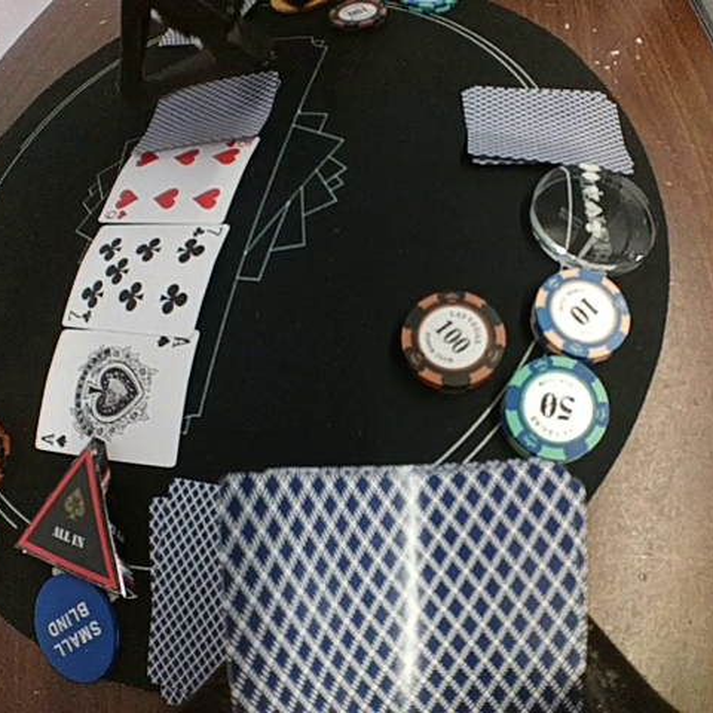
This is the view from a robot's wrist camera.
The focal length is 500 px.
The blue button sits 17.0 cm from the gripper's fingertips.
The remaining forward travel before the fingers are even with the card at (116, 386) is 11.3 cm.
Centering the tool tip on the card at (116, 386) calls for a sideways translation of 14.0 cm to the left.
